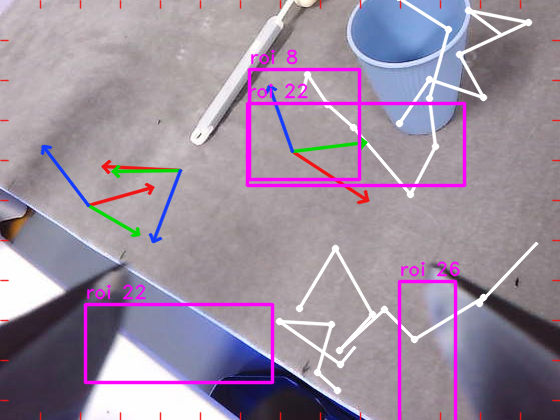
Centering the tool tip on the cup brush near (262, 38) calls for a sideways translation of 18mm to the left.
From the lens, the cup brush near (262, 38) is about 494mm away.
